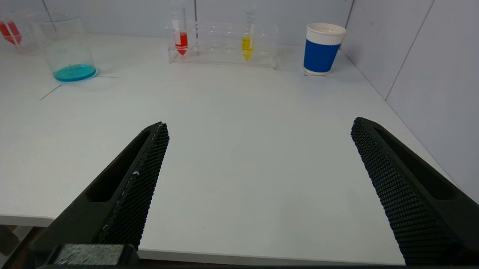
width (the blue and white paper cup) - 6.2 cm
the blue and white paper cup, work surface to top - 8.8 cm
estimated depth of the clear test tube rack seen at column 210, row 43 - 57.3 cm
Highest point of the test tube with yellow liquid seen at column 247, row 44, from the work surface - 7.7 cm
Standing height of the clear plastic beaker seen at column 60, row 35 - 10.2 cm
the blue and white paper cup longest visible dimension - 10.9 cm
